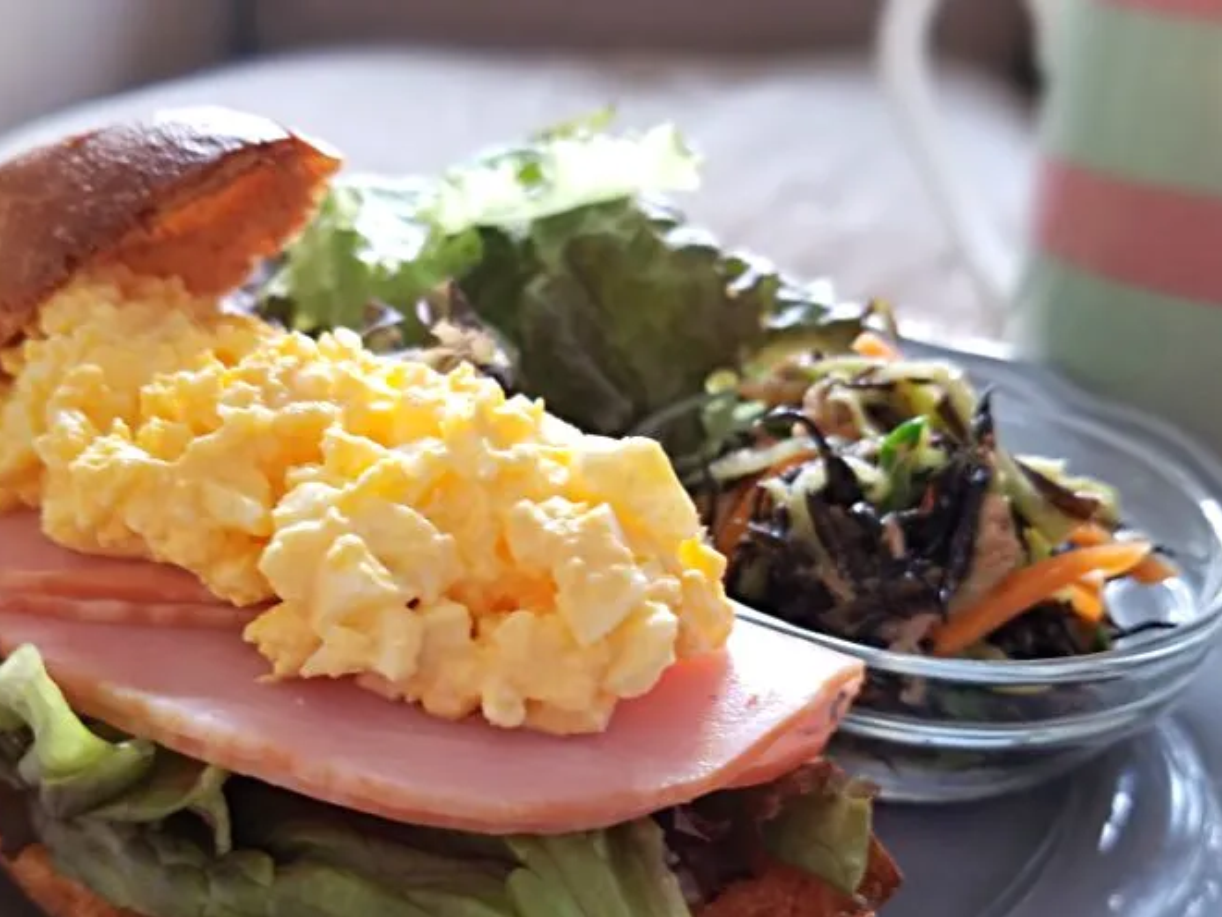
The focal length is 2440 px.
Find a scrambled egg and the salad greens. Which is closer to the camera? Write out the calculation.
Scrambled egg: pixel (354, 507), depth ≈ 26.4 cm
Salad greens: pixel (557, 268), depth ≈ 38.1 cm
Depths: 26.4 < 38.1
Closer: scrambled egg
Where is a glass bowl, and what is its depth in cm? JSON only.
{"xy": [1052, 696], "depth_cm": 31.2}
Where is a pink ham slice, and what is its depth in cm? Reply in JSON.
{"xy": [452, 758], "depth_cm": 26.3}
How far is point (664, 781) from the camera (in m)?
0.264
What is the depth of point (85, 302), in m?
0.309
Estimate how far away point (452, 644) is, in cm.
26.3
